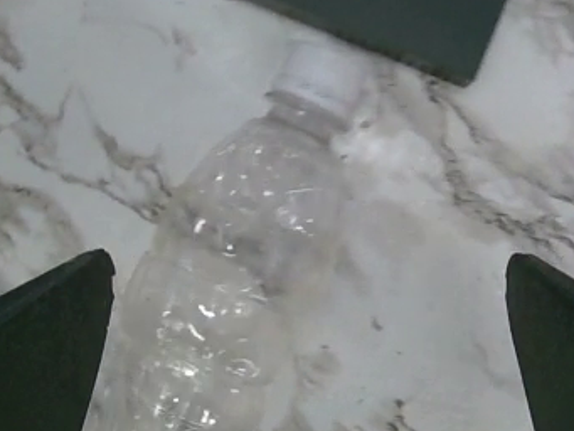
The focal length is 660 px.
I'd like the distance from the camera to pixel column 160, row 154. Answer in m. 0.272 m.
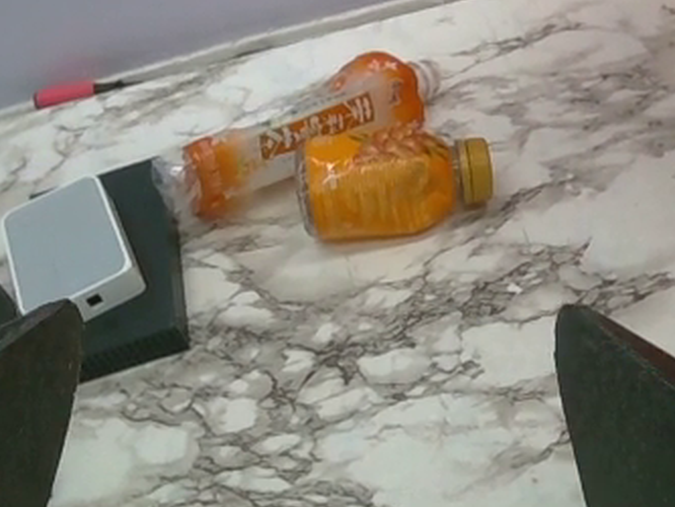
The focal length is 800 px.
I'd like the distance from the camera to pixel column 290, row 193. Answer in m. 0.552 m.
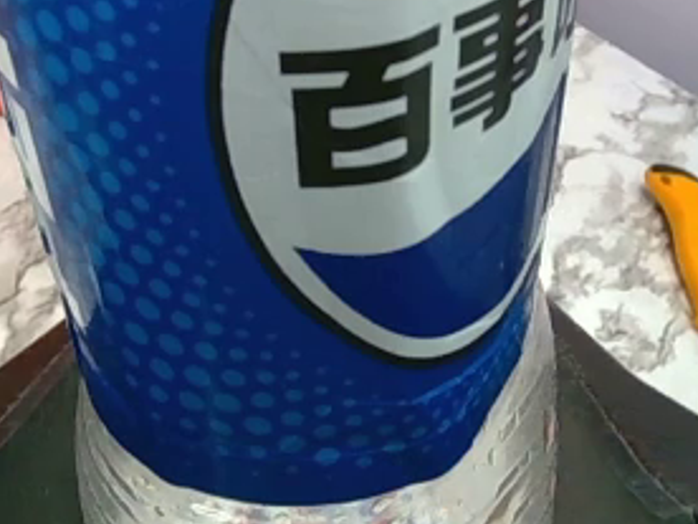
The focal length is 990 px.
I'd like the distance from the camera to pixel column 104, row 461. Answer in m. 0.103 m.
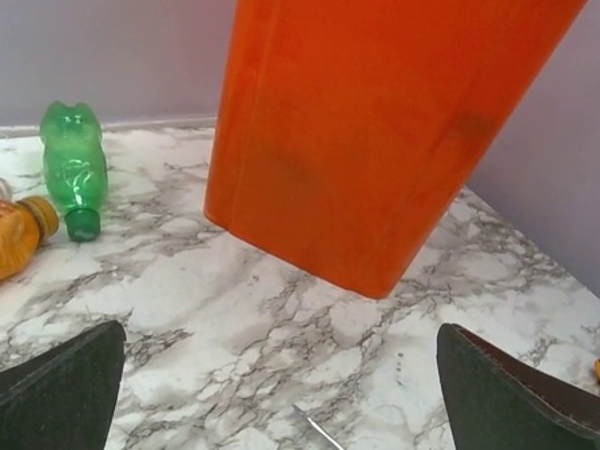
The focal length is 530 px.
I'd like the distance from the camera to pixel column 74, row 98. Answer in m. 0.656 m.
